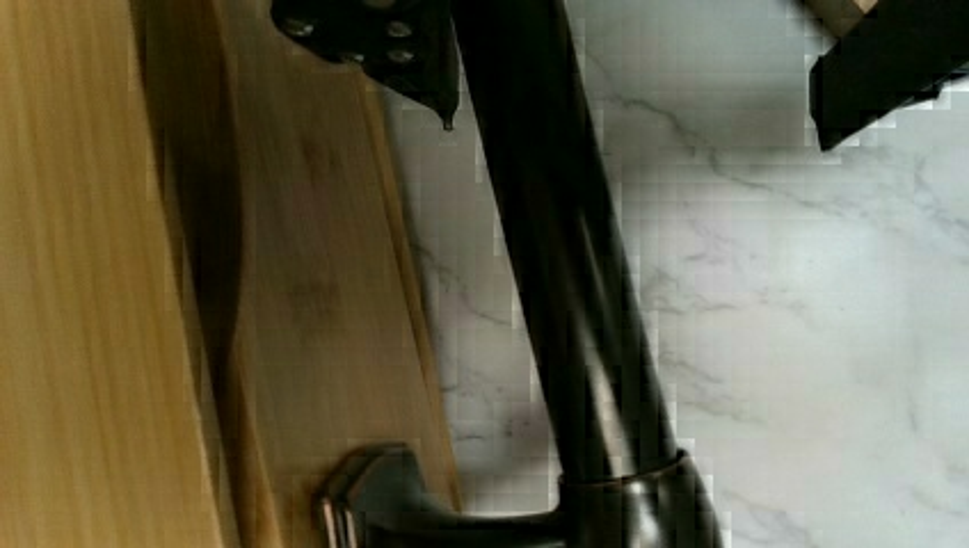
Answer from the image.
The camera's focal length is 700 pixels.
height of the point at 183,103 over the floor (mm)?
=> 123 millimeters
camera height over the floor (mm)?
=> 219 millimeters
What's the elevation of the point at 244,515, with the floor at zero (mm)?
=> 126 millimeters
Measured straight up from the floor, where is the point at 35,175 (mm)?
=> 133 millimeters
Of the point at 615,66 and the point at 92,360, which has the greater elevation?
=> the point at 92,360
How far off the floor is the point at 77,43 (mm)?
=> 133 millimeters
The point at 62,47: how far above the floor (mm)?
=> 133 millimeters
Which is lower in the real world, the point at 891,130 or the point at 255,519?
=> the point at 891,130
